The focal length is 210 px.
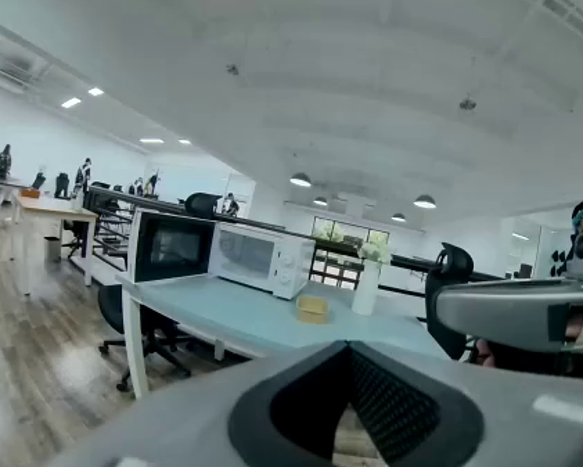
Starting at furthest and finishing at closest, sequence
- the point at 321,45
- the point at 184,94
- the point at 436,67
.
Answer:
the point at 184,94
the point at 321,45
the point at 436,67

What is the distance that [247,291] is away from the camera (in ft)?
2.80

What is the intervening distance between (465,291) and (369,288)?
758 millimetres

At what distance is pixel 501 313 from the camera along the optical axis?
0.07 m

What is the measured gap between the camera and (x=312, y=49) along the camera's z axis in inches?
90.22

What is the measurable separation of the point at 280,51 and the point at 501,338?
346.5 centimetres

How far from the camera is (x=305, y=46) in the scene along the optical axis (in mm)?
2286

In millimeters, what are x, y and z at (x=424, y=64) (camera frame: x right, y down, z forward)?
(1485, -2127, 1808)

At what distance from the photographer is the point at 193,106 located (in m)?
2.85

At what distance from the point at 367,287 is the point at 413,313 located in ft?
1.13

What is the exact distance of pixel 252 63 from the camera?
8.296ft

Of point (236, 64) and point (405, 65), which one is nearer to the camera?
point (405, 65)

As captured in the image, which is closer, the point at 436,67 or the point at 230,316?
the point at 230,316

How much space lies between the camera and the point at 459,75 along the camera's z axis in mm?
1660

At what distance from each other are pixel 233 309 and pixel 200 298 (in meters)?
0.13

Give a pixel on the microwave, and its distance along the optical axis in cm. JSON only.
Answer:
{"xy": [248, 257], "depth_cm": 93.6}

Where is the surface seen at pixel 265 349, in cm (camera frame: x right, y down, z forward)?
(-7.9, 30.1, 51.7)

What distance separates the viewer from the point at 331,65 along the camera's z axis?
2.43 meters
